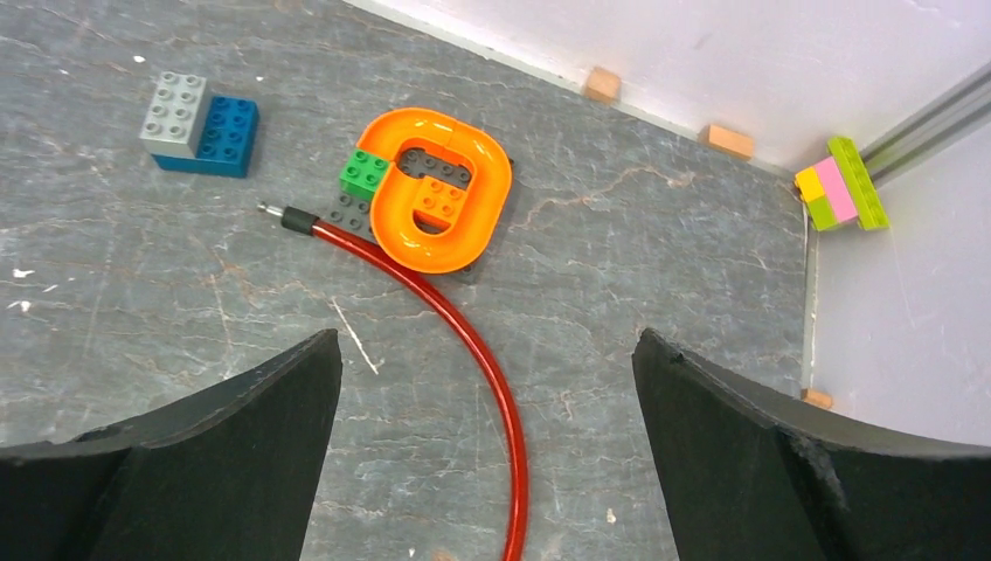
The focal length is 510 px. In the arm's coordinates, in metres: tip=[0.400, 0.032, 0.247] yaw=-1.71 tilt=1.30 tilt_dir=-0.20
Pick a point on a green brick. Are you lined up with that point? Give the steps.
Green brick: pixel (366, 168)
Spot straight below the gripper: (423, 434)
Error right in the image ≈ -0.059 m
Error up in the image ≈ 0.198 m
Image right, in the arm's axes = (cos(yaw), sin(yaw)) = (cos(-1.71), sin(-1.71)) = (-0.139, -0.990)
Image up, in the arm's axes = (-sin(yaw), cos(yaw)) = (0.990, -0.139)
Move = error right × image right + error up × image up = -0.059 × (-0.139, -0.990) + 0.198 × (0.990, -0.139) = (0.204, 0.031) m
Goal = tip + move = (0.400, 0.032) + (0.204, 0.031) = (0.604, 0.063) m
Length of the move = √(0.204² + 0.031²) = 0.206 m
Lined up (within 0.02 m)? 0.206 ≥ 0.02, so no
